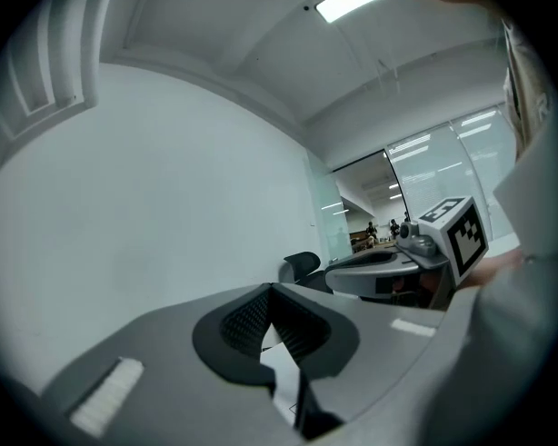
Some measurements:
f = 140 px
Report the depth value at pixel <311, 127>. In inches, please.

83.0 in

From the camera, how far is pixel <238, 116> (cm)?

96.1 cm

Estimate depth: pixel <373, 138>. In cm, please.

157.9 cm

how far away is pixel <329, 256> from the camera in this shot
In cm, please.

139.5 cm

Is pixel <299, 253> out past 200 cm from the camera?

no

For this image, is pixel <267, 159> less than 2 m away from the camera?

yes

